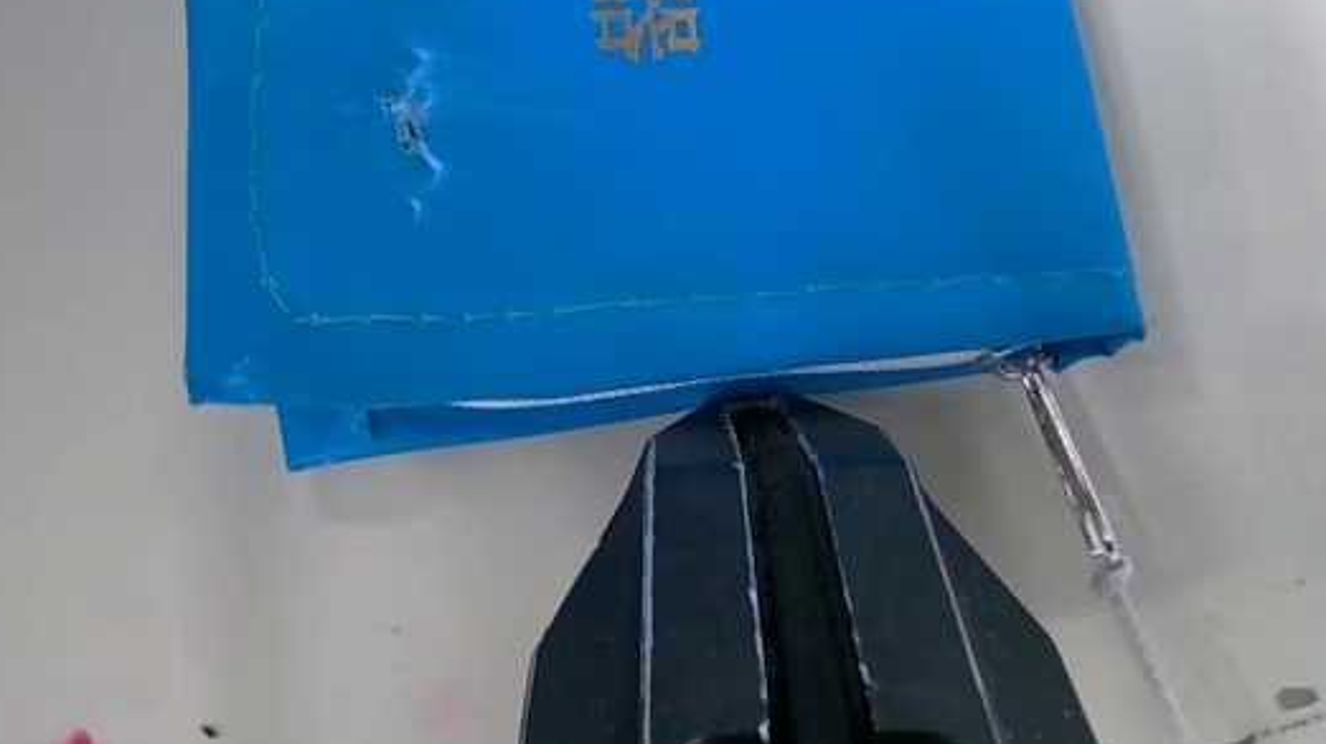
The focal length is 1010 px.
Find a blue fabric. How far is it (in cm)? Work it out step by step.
Location: (549, 130)
Opposite edges: (191, 114), (1096, 114)
Apparent size = 1096 - 191 = 905 px
Real size ≈ 8.5 cm
Distance from the camera = focal length * real size / apparent size = 1010 * 8.5 / 905 = 9.5 cm
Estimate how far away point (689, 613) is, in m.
0.064
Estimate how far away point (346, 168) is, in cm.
8.8
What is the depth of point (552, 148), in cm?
9.1
